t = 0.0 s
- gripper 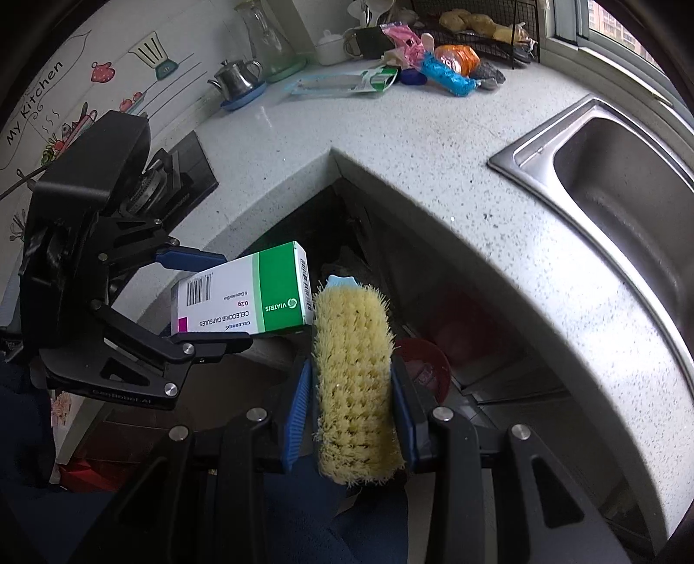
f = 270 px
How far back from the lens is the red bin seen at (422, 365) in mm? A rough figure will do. 770
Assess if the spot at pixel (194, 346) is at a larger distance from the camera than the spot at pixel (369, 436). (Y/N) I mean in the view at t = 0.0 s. Y
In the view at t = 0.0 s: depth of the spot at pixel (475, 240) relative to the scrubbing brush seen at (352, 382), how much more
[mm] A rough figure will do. 78
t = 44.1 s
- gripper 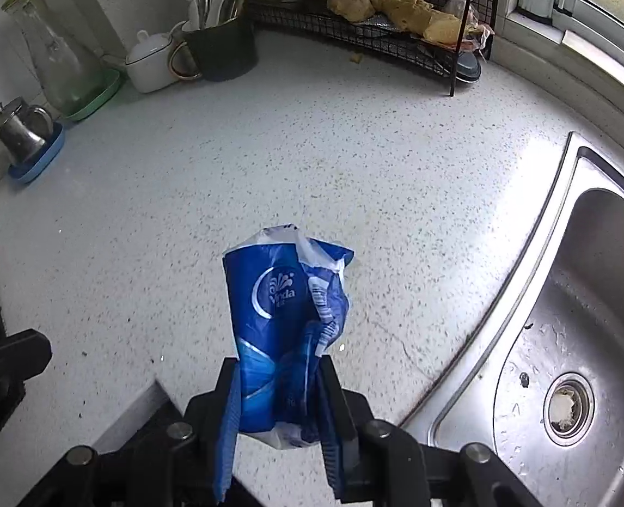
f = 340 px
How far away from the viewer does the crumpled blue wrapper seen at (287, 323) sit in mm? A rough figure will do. 105
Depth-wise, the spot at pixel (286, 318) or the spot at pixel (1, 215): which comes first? spot at pixel (286, 318)
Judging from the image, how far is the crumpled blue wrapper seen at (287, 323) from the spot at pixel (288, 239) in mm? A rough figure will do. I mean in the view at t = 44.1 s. 28
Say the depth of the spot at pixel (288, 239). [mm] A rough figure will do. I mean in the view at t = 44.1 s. 110
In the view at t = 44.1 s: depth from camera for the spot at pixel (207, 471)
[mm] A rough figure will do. 58
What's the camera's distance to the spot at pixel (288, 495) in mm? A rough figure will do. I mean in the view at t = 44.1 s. 164
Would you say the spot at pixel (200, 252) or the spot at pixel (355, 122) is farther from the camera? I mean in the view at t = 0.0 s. spot at pixel (355, 122)
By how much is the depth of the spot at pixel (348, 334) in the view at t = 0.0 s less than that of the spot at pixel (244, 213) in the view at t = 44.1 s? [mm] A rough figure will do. 148
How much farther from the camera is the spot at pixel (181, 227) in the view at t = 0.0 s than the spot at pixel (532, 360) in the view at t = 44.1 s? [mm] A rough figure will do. 139
